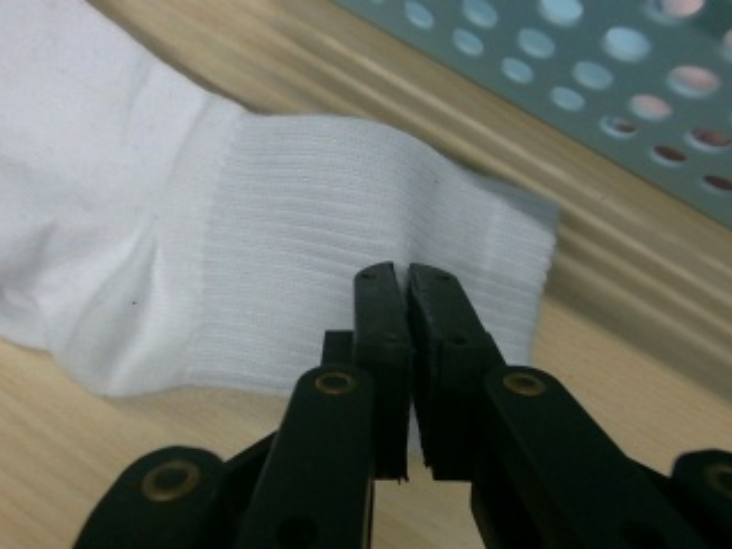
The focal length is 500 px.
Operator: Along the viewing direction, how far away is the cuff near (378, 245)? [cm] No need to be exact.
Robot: roughly 12 cm
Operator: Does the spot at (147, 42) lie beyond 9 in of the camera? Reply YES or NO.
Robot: NO
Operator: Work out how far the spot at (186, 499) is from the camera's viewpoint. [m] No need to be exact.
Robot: roughly 0.05 m
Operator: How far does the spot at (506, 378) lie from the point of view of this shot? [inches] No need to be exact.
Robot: roughly 3 in
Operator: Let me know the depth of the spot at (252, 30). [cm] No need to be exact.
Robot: roughly 15 cm
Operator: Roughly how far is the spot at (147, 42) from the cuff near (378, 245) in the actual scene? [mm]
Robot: roughly 104 mm
